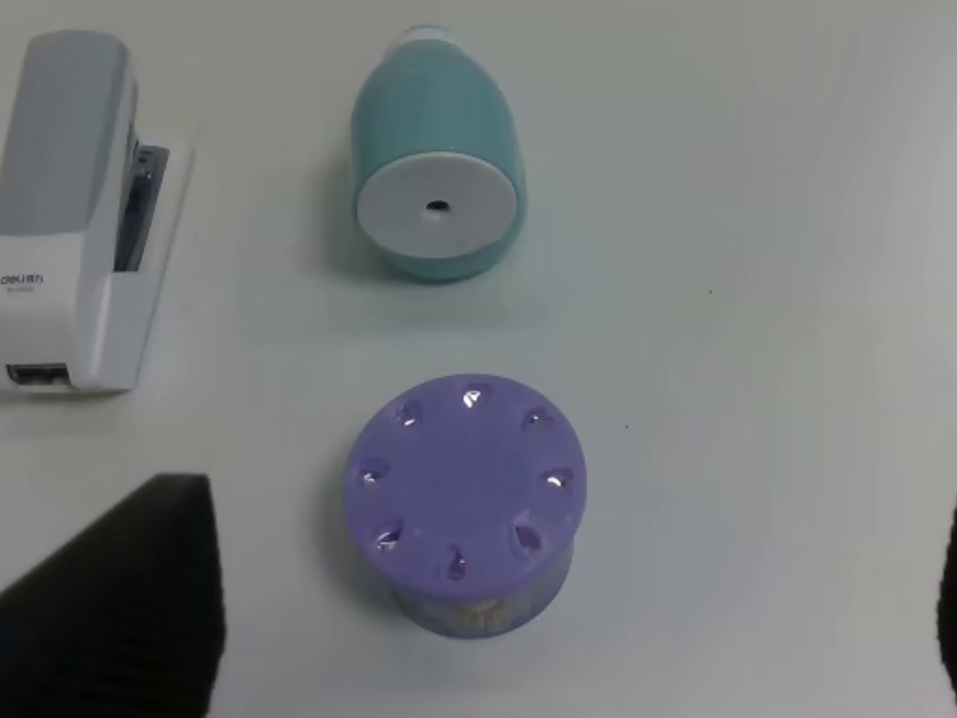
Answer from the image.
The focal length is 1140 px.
Input: how wide is the purple container, more than 40 millimeters?
Output: yes
